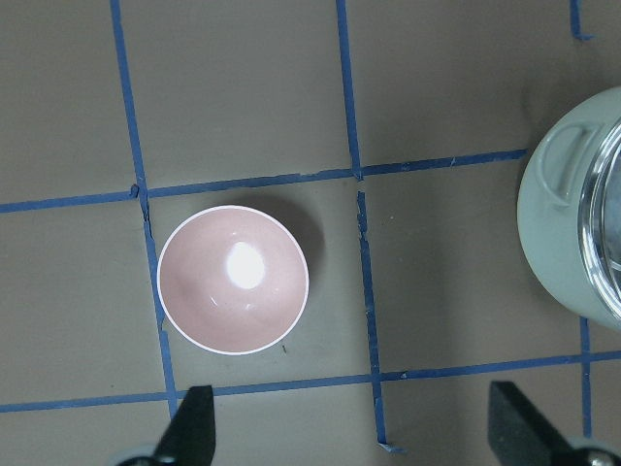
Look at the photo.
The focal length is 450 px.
Prompt: On which side, left or right, of the fingers is the loop handle?
Response: Right.

Prompt: Going 100mm along the direction the fingers point: short of the loop handle still? Return a boolean.
Response: true

